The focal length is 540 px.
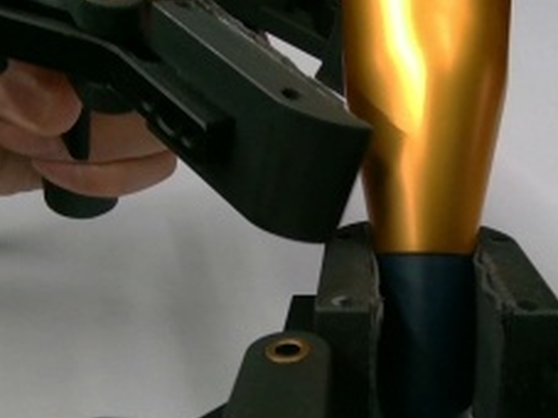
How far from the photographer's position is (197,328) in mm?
236

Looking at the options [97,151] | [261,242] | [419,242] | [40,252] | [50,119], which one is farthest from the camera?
[40,252]

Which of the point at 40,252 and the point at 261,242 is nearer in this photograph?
the point at 261,242

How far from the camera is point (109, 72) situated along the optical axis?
9.3cm

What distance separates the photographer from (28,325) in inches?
10.21

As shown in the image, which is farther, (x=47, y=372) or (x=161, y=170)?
(x=47, y=372)

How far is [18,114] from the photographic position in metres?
0.13

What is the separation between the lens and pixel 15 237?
12.25 inches

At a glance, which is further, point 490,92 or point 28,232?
point 28,232

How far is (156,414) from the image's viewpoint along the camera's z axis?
0.685 ft

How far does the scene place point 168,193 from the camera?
31.5 centimetres

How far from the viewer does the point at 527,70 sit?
0.34 metres

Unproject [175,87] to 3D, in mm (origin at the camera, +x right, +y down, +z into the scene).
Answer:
(-15, -19, 86)

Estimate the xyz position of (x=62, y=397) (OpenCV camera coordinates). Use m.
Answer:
(-0.084, 0.075, 0.224)

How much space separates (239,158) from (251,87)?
1.1 centimetres

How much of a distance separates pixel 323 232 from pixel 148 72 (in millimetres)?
37

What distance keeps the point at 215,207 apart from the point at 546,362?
244 millimetres

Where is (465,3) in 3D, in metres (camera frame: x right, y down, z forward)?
(0.027, -0.030, 0.075)

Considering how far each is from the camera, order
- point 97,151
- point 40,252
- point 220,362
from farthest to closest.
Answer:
1. point 40,252
2. point 220,362
3. point 97,151

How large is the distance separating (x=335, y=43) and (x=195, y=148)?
0.195 ft

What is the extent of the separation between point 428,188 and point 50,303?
0.770 feet

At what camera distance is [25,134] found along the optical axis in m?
0.16

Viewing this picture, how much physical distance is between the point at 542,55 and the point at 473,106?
33.4 cm
